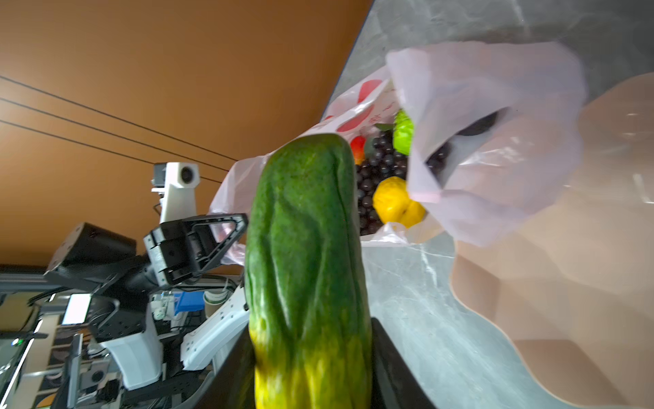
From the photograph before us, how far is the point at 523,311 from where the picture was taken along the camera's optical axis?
247 mm

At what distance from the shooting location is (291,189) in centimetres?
7.8

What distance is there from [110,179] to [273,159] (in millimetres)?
653

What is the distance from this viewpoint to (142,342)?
1.200 ft

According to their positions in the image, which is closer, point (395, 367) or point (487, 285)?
point (395, 367)

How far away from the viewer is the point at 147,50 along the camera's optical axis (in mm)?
452

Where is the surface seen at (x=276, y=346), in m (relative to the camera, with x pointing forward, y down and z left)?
(0.068, 0.039, 0.015)

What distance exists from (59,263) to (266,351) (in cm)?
32.4

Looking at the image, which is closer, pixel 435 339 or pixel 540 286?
pixel 540 286

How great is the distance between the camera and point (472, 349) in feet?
0.978

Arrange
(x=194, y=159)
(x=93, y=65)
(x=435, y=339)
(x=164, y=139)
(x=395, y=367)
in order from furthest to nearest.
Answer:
(x=194, y=159) → (x=164, y=139) → (x=93, y=65) → (x=435, y=339) → (x=395, y=367)

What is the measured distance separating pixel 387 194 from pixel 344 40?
0.522 metres

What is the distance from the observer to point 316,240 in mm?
74

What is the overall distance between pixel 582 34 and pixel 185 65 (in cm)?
66.2

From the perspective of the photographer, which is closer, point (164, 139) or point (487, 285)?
point (487, 285)

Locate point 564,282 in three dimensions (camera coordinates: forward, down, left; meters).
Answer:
(0.246, 0.074, -0.241)

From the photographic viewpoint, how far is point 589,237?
0.241 meters

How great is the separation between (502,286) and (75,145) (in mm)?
778

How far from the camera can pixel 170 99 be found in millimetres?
507

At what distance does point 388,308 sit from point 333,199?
364 mm

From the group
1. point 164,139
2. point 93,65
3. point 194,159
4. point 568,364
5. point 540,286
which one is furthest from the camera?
point 194,159

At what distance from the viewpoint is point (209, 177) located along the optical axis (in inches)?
24.86

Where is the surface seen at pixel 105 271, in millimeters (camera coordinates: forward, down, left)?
(268, 75, 267)
